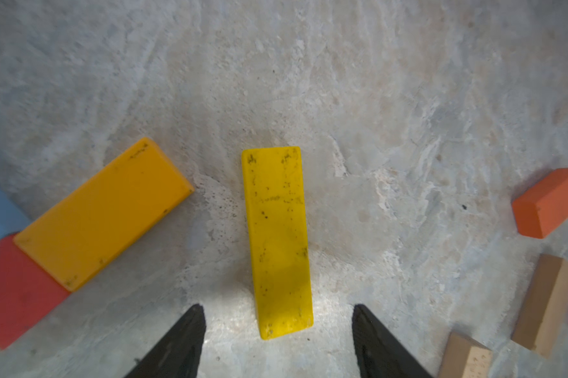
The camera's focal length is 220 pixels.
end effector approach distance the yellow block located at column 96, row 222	0.012 m
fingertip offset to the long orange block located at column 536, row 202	0.193 m to the right / 0.007 m up / 0.079 m forward
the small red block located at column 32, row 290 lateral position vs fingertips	0.098 m to the left
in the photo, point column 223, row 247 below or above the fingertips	above
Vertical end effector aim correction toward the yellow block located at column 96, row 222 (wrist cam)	up
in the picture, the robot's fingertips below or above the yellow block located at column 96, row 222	below
